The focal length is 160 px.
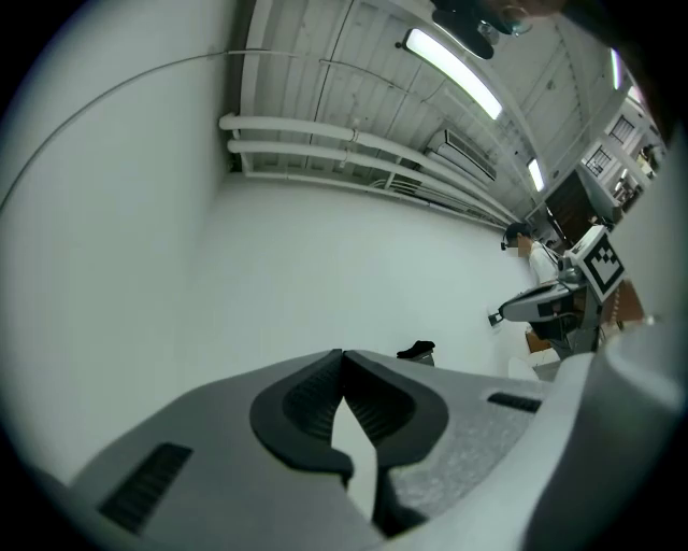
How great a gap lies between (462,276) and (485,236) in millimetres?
1749

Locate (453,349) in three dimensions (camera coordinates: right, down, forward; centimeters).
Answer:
(74.5, 52.2, 92.7)

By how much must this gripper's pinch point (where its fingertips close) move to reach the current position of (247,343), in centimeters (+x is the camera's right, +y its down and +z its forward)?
(-44.5, 27.2, 53.8)

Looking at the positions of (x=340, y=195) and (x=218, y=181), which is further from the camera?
(x=340, y=195)

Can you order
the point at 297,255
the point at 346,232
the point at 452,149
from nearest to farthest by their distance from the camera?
the point at 297,255 → the point at 346,232 → the point at 452,149

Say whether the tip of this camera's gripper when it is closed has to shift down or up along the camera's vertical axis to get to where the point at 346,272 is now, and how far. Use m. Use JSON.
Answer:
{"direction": "up", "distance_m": 0.052}

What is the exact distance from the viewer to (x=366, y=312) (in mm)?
906

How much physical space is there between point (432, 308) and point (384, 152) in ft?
5.577

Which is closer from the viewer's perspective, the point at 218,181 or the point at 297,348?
the point at 297,348

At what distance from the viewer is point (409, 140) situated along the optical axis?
148.4 cm

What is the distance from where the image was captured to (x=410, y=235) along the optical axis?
1.472 metres

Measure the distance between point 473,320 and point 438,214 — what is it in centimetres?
149.8

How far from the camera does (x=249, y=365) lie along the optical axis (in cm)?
60.3

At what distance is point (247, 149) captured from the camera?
96.8cm

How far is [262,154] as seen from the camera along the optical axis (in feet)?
4.495

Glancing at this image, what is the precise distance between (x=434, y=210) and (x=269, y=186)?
2.097m

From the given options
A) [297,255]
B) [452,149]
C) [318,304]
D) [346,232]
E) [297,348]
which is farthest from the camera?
[452,149]

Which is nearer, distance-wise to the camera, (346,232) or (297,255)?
(297,255)

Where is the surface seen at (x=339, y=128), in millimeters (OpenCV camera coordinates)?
(-33, -1103, 1007)

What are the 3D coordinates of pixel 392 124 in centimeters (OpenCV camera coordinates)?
(51.1, -153.9, 130.4)

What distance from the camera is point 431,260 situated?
1.360 meters

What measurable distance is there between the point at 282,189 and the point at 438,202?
2.005 m

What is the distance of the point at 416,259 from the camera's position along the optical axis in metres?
1.297

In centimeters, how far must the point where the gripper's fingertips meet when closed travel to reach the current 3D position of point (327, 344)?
71.4

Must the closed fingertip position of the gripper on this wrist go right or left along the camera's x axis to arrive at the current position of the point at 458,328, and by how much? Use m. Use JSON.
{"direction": "right", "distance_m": 0.850}

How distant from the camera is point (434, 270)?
130.2 cm

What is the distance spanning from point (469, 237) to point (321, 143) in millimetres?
2259
